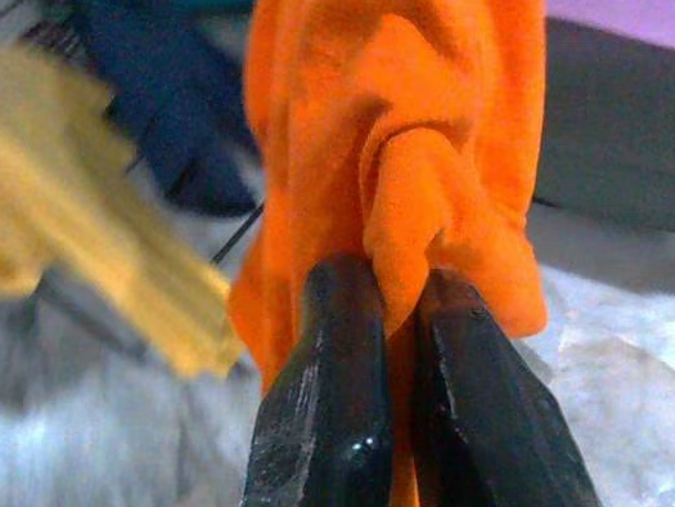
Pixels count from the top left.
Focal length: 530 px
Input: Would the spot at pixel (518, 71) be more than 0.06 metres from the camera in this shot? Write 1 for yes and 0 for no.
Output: 1
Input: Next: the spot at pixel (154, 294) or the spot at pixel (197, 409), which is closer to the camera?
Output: the spot at pixel (154, 294)
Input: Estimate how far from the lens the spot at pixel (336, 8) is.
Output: roughly 0.092 metres
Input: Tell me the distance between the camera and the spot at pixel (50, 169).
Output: roughly 0.578 metres
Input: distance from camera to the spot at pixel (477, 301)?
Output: roughly 0.071 metres
